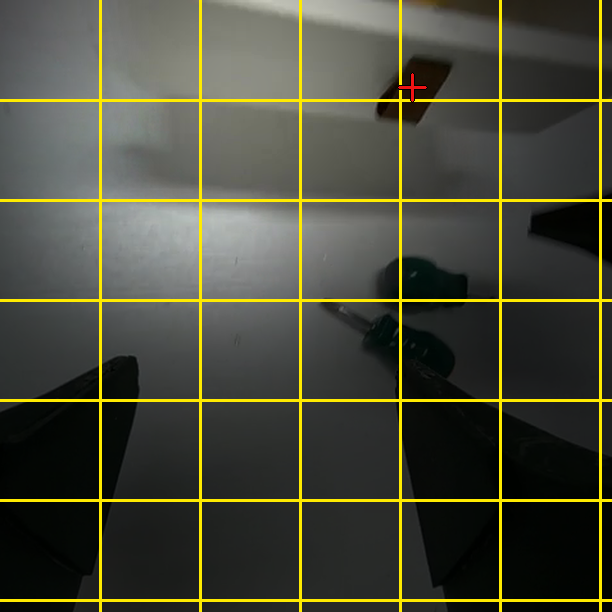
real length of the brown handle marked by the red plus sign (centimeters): 3.2
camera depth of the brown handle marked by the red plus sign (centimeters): 22.9
